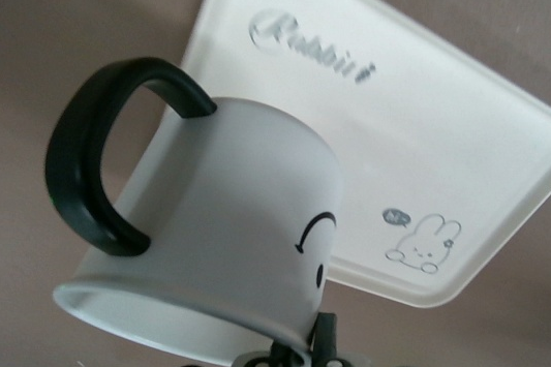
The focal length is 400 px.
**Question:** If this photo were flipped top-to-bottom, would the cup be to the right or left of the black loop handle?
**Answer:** right

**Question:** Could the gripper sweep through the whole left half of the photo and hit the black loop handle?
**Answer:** yes

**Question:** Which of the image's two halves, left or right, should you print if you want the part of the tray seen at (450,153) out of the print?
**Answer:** left

